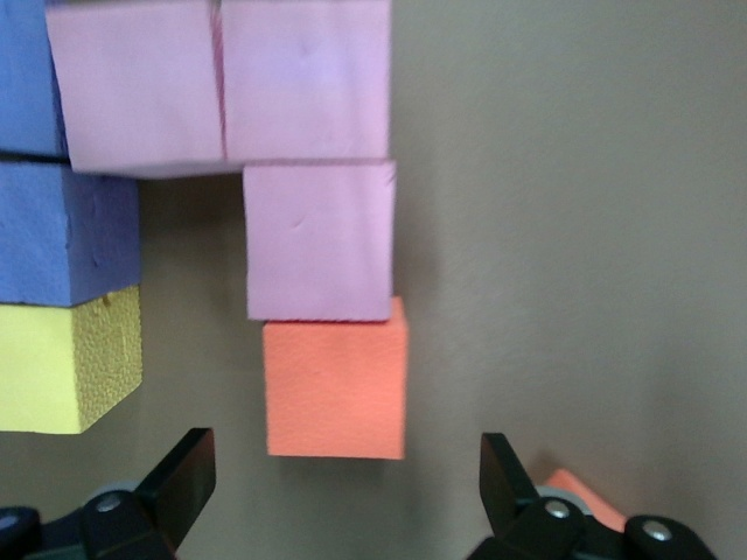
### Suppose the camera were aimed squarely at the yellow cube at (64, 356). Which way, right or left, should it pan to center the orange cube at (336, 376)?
Right

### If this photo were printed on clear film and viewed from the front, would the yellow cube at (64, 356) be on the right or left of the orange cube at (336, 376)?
Left

